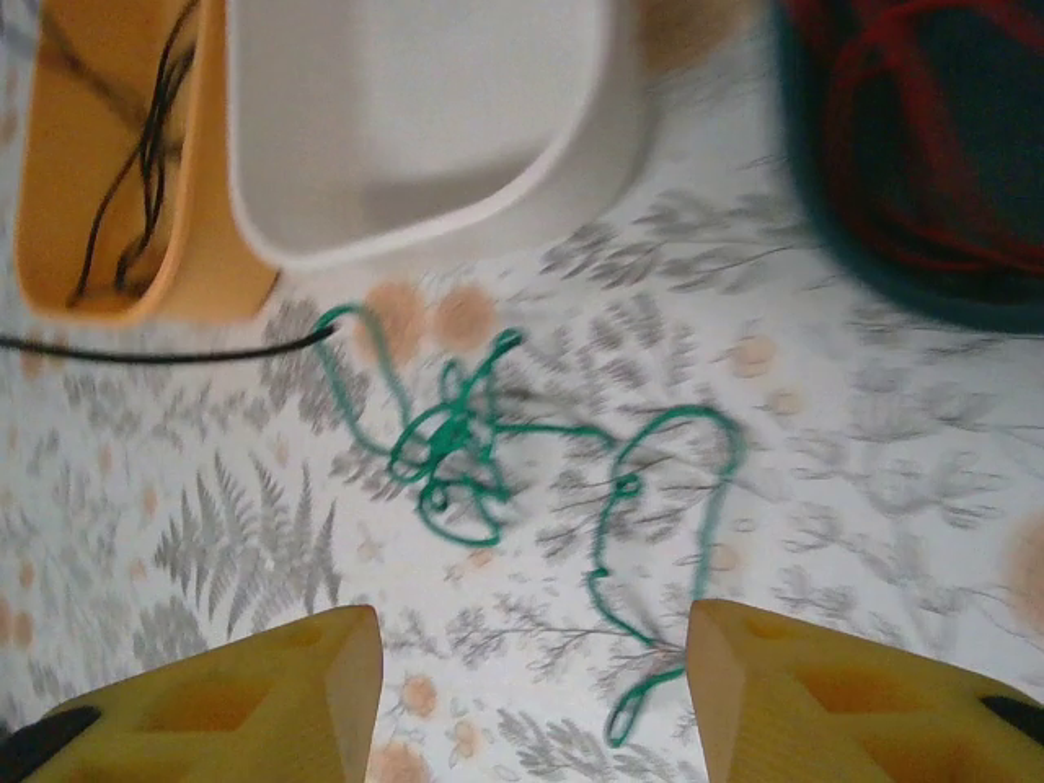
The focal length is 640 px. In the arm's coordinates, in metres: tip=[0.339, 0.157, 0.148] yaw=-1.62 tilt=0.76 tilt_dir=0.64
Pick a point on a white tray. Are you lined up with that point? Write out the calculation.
White tray: at (408, 129)
Where the gripper would land if lowered vertically: (743, 541)
Gap right in the picture ≈ -0.136 m
Gap up in the picture ≈ 0.179 m
Picture right, in the arm's axes = (cos(yaw), sin(yaw)) = (cos(-1.62), sin(-1.62)) = (-0.049, -0.999)
Picture up, in the arm's axes = (-sin(yaw), cos(yaw)) = (0.999, -0.049)
Move = gap right × picture right + gap up × picture up = -0.136 × (-0.049, -0.999) + 0.179 × (0.999, -0.049) = (0.185, 0.127) m
New position = tip + move = (0.339, 0.157) + (0.185, 0.127) = (0.524, 0.284) m
Length of the move = √(0.185² + 0.127²) = 0.224 m
Lined up (within 0.02 m)? 0.224 ≥ 0.02, so no
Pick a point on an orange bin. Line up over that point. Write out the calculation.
Orange bin: at (207, 281)
Where the gripper would land if lowered vertically: (743, 541)
Gap right in the picture ≈ -0.224 m
Gap up in the picture ≈ 0.112 m
Picture right, in the arm's axes = (cos(yaw), sin(yaw)) = (cos(-1.62), sin(-1.62)) = (-0.049, -0.999)
Picture up, in the arm's axes = (-sin(yaw), cos(yaw)) = (0.999, -0.049)
Move = gap right × picture right + gap up × picture up = -0.224 × (-0.049, -0.999) + 0.112 × (0.999, -0.049) = (0.123, 0.218) m
New position = tip + move = (0.339, 0.157) + (0.123, 0.218) = (0.462, 0.375) m
Length of the move = √(0.123² + 0.218²) = 0.250 m
Lined up before moving (within 0.02 m)? 0.250 ≥ 0.02, so no
